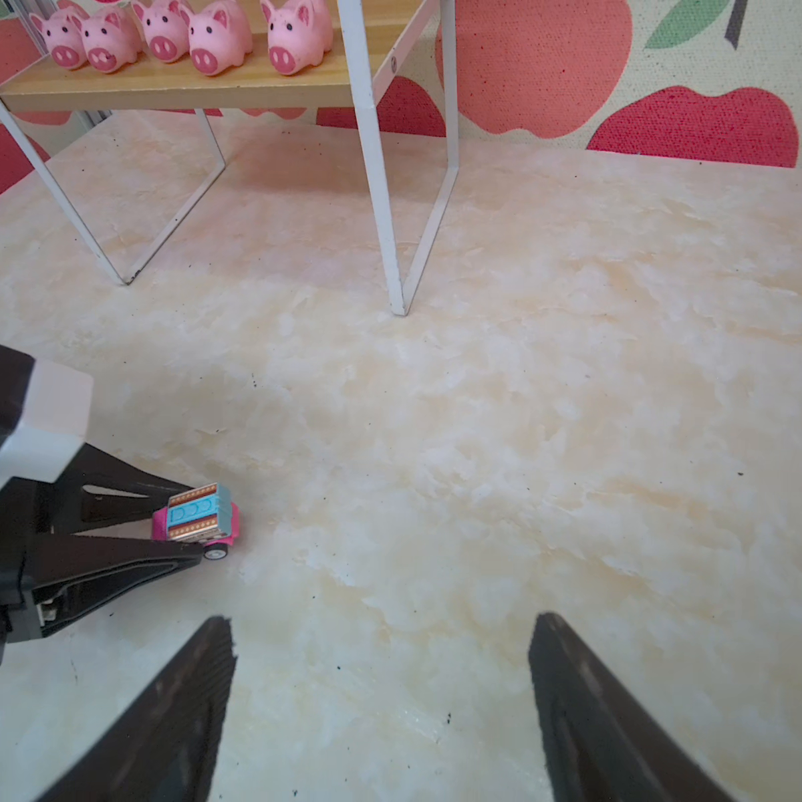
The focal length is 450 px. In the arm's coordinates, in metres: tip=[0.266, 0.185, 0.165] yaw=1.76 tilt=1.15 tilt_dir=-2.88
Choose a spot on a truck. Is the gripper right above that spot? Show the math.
Truck: at (197, 521)
Spot straight below the gripper: (424, 708)
Gap right in the picture: about -0.109 m
Gap up in the picture: about 0.073 m
Picture right, in the arm's axes = (cos(yaw), sin(yaw)) = (cos(1.76), sin(1.76)) = (-0.188, 0.982)
Picture up, in the arm's axes = (-sin(yaw), cos(yaw)) = (-0.982, -0.188)
Move = gap right * picture right + gap up * picture up = -0.109 * (-0.188, 0.982) + 0.073 * (-0.982, -0.188) = (-0.051, -0.121) m
Target = tip + move = (0.266, 0.185) + (-0.051, -0.121) = (0.215, 0.064) m
Length of the move = sqrt((-0.051)^2 + (-0.121)^2) = 0.131 m
Lined up (within 0.02 m)? 0.131 >= 0.02, so no
